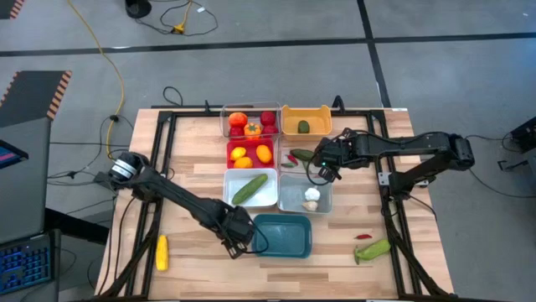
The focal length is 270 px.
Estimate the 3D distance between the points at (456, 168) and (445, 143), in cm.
9.1
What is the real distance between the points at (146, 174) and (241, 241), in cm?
30.3
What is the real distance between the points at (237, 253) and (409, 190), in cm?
59.9
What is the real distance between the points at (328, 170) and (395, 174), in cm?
24.0
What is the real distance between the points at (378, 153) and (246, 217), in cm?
43.7
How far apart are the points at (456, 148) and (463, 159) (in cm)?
3.5
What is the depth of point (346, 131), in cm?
85.0
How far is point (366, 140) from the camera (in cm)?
69.0
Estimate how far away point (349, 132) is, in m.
0.85
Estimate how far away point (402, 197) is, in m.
0.92
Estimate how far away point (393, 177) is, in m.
0.91
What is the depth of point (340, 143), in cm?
74.7
